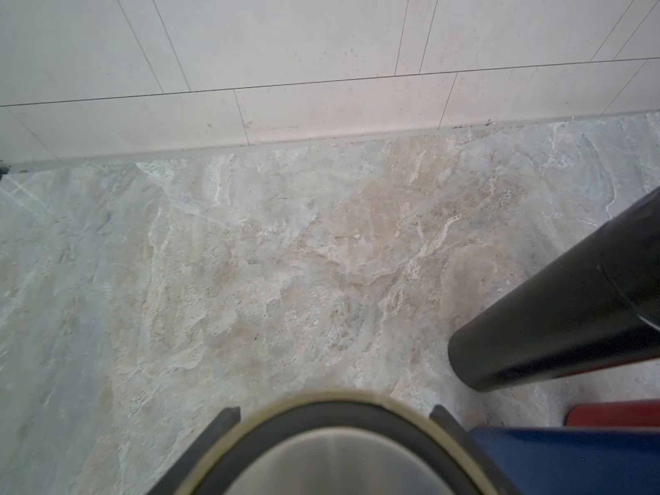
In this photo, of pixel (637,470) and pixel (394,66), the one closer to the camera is pixel (637,470).
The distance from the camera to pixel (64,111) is 0.401 metres.
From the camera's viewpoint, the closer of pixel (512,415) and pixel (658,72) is pixel (512,415).
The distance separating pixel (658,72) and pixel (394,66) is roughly 0.435 metres.
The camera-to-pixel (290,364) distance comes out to 0.288 metres.
